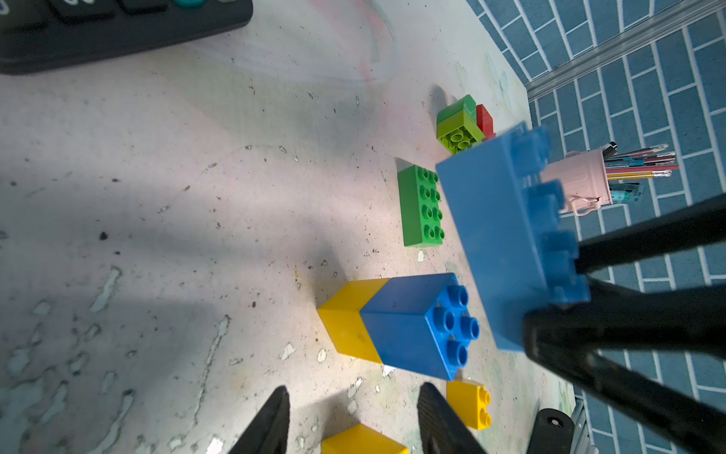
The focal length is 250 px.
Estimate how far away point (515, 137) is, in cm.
7.2
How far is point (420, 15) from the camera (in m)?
0.302
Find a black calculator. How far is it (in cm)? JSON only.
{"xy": [54, 33], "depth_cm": 8.7}
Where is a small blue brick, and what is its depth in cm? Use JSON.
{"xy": [422, 328], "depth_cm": 10.2}
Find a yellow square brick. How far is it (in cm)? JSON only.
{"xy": [359, 440], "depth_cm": 14.7}
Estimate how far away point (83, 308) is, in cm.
9.1
